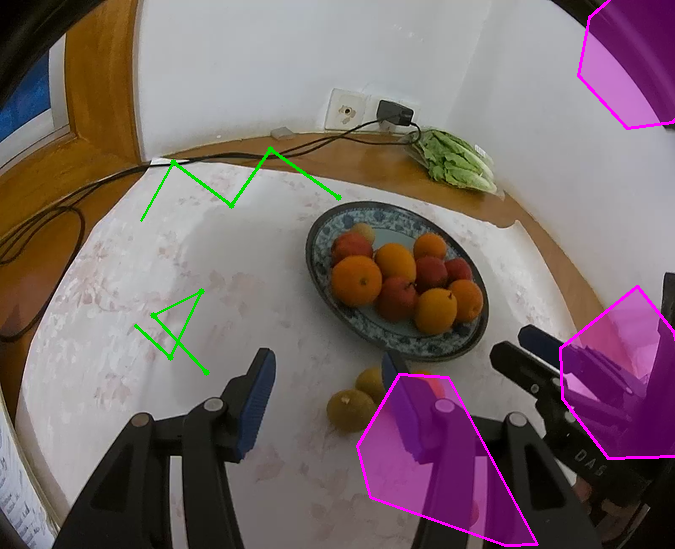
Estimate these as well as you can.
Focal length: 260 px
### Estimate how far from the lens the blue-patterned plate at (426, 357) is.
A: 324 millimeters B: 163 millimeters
B

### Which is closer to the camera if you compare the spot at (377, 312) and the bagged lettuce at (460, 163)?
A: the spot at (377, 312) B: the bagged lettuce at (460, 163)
A

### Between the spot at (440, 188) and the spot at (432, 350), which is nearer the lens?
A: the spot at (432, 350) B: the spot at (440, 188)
A

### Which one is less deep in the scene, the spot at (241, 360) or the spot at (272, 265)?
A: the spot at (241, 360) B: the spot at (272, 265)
A

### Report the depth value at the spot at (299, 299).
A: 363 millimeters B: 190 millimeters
B

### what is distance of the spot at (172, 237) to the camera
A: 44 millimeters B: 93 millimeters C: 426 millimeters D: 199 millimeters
D

